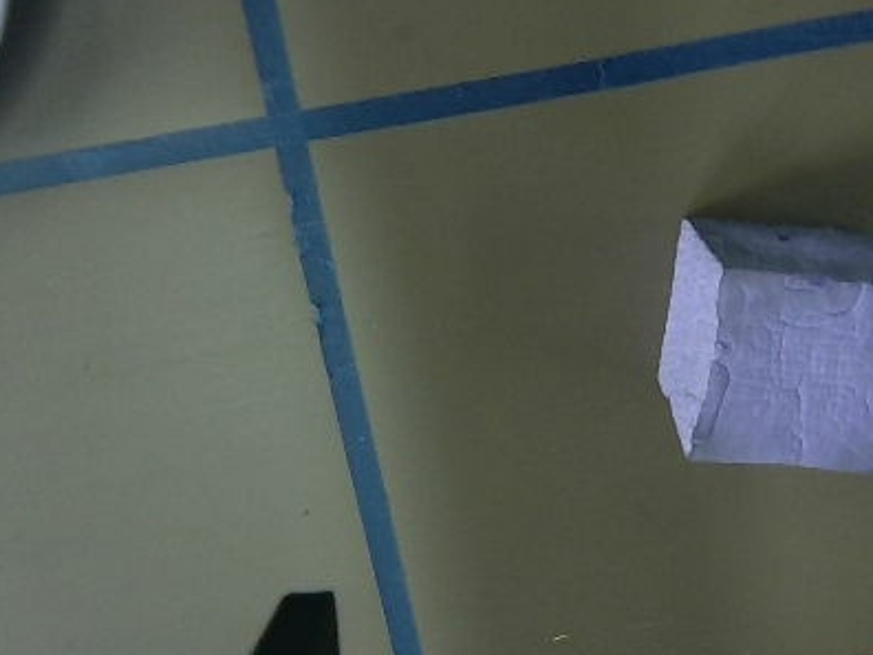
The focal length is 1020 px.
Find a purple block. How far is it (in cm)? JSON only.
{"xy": [801, 351], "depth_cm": 29.8}
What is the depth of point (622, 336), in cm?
34.9
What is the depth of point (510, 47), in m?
0.32
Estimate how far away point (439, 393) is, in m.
0.35
